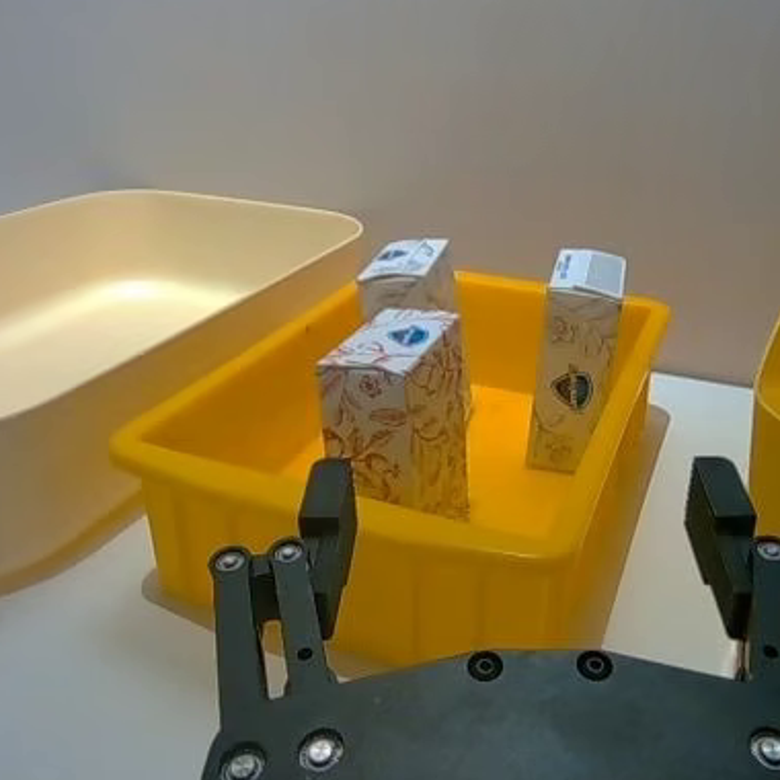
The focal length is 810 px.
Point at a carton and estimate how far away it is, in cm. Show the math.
Position in the image: (586, 290)
Opposite edges: (559, 471), (591, 251)
Apparent size = √((591 − 559)² + (471 − 251)²) = 222 px
True size ≈ 11.1 cm
Distance = focal length × true size ÷ apparent size = 810 × 11.1 ÷ 222 = 40.5 cm
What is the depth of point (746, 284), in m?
0.49
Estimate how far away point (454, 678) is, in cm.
11.9
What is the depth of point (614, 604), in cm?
33.3
